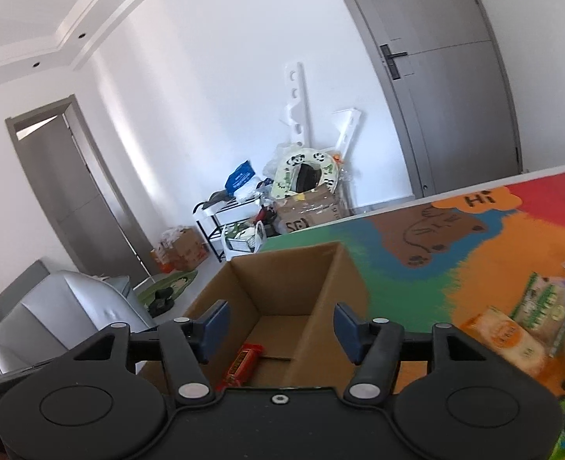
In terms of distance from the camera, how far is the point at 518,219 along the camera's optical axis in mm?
330

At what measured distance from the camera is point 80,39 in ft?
5.569

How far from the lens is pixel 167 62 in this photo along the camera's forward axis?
1840 mm

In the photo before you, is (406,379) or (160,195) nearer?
(406,379)

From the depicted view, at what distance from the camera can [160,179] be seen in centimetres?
242.2

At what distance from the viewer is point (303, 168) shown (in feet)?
5.613

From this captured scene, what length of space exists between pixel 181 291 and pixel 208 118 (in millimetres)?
1358

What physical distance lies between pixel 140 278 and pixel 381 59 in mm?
2780

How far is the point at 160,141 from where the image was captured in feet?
7.286

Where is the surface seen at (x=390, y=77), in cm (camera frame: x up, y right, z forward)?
(93.8, 66.2, 153.2)

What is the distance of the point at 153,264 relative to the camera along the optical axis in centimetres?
273.8

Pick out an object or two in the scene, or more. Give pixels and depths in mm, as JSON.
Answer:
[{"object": "grey chair", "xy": [61, 312], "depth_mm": 636}, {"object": "mat", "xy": [467, 249], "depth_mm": 339}]

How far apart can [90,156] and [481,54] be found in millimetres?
3177

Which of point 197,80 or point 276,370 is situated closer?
point 276,370

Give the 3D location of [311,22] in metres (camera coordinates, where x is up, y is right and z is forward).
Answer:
(1.296, 0.182, 1.480)

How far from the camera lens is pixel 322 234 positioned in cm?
55.3

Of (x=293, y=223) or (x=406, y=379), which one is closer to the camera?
(x=406, y=379)

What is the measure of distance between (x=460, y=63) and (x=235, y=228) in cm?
186.0
